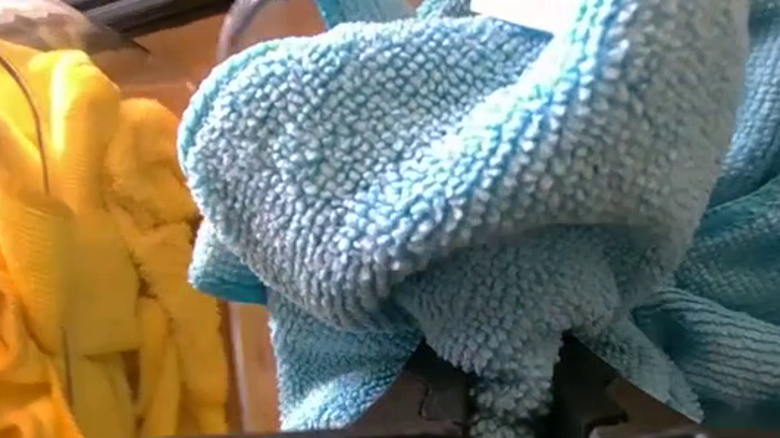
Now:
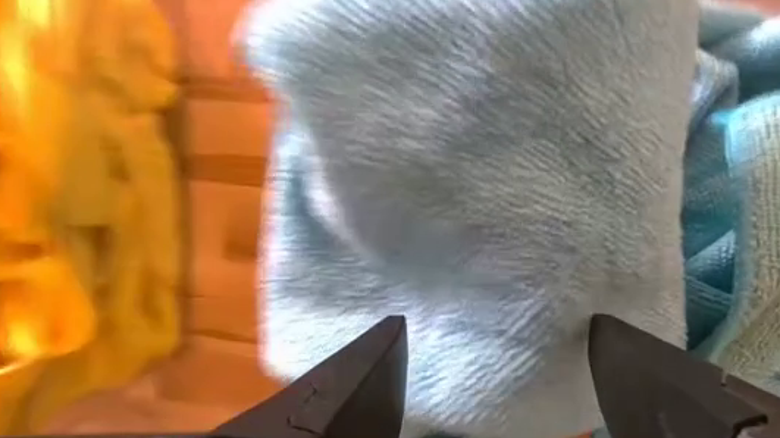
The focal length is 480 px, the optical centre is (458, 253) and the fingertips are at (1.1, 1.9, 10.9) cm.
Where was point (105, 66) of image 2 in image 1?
[121, 185]
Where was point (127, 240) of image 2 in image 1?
[158, 362]
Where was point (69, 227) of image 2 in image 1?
[88, 357]
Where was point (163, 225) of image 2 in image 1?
[205, 336]
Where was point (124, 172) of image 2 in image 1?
[150, 289]
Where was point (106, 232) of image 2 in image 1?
[137, 357]
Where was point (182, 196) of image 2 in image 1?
[220, 302]
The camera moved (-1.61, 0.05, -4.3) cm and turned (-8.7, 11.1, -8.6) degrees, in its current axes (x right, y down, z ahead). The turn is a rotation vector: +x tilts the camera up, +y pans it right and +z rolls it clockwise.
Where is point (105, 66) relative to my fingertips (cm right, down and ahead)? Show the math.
Same point in image 1: (121, 185)
Lens distortion: small
Without the rotation = (121, 185) rotated by (8.7, -11.1, 8.6) degrees = (-39, 18)
Disparity in x = -39 - 105 = -144 px
Pixels from centre = -39 - 458 = -497 px
Depth = (focal length * move right - pixels from centre * move ahead) / disparity = (480 * (-1.61) - (-497) * (-4.3)) / (-144) = (-772.8 - 2137.1) / (-144) = -2909.9 / (-144) = 20.2 cm
Right of the camera ≈ -15.1 cm
Down from the camera ≈ -8.0 cm
From the fingertips = (right, down, depth) - fingertips = (-15.1, -8.0, 20.2) - (1.1, 1.9, 10.9) = (-16.2, -9.9, 9.3) cm
Between the fingers? no
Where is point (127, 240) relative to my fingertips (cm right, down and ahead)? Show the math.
Same point in image 1: (158, 362)
Lens distortion: small
Without the rotation = (158, 362) rotated by (8.7, -11.1, 8.6) degrees = (6, 239)
Disparity in x = 6 - 127 = -121 px
Pixels from centre = 6 - 458 = -452 px
Depth = (focal length * move right - pixels from centre * move ahead) / disparity = (480 * (-1.61) - (-452) * (-4.3)) / (-121) = (-772.8 - 1943.6) / (-121) = -2716.4 / (-121) = 22.4 cm
Right of the camera ≈ -15.7 cm
Down from the camera ≈ -0.6 cm
From the fingertips = (right, down, depth) - fingertips = (-15.7, -0.6, 22.4) - (1.1, 1.9, 10.9) = (-16.8, -2.5, 11.5) cm
Between the fingers? no
